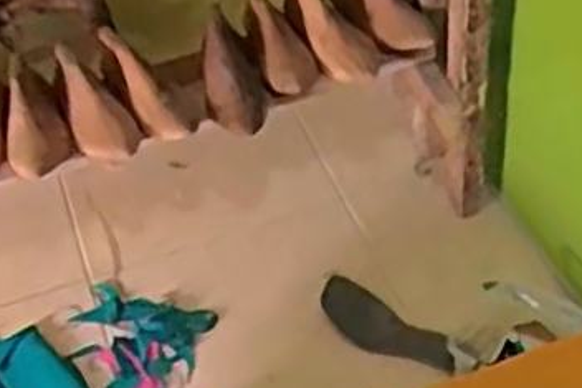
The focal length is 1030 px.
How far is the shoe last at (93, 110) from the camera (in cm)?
133.6
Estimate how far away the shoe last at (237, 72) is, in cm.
138.1
